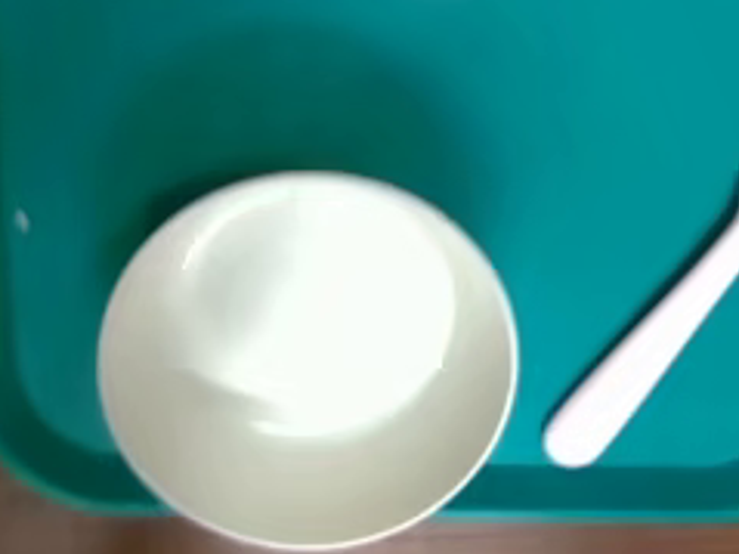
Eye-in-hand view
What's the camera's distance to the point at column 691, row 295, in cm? The point at column 691, row 295 sits about 32.8 cm away.
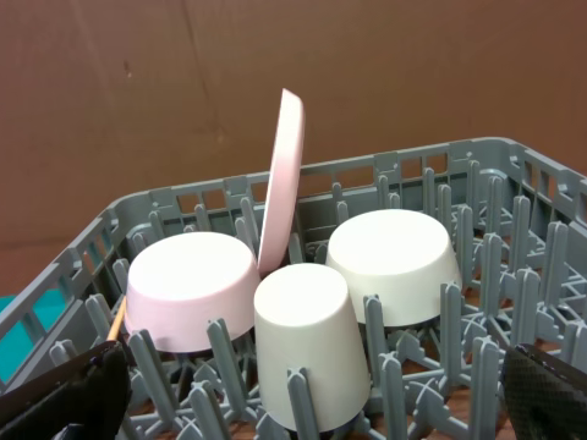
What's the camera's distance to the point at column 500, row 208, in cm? The point at column 500, row 208 sits about 46.5 cm away.
